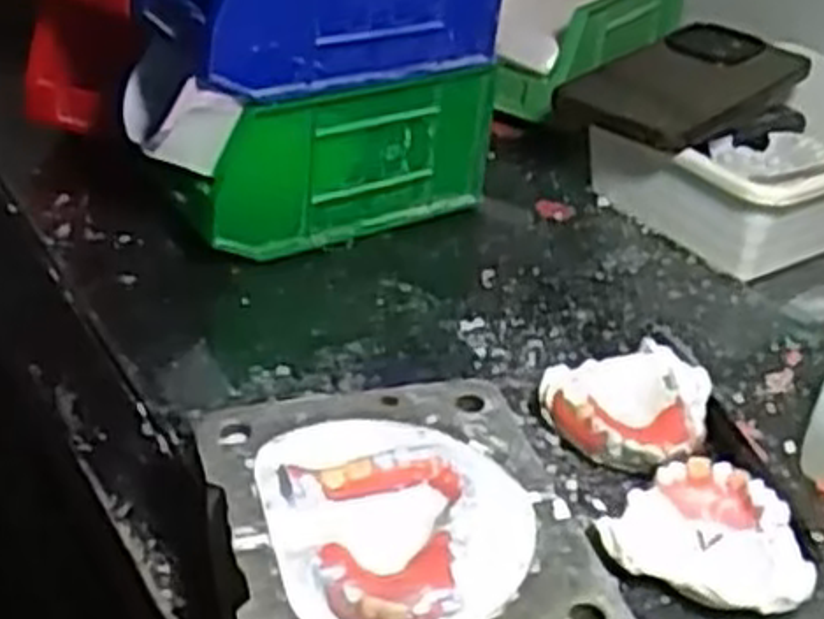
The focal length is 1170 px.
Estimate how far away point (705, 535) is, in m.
0.401
